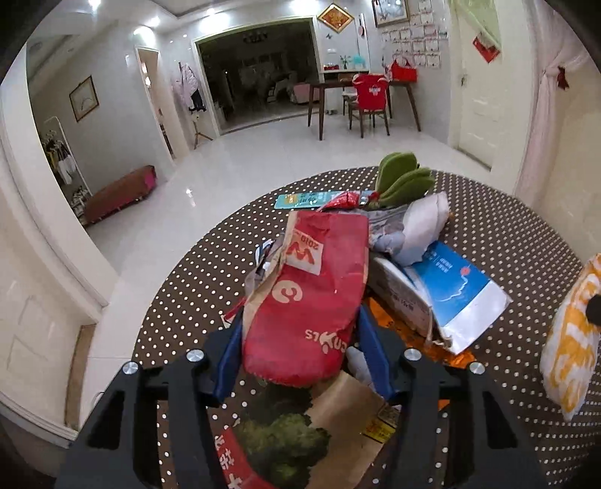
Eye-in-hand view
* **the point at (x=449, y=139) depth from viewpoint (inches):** 82.2
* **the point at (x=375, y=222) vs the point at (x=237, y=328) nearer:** point at (x=237, y=328)
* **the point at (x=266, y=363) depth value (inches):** 3.6
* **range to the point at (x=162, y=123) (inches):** 111.5
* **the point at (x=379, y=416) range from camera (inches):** 3.6
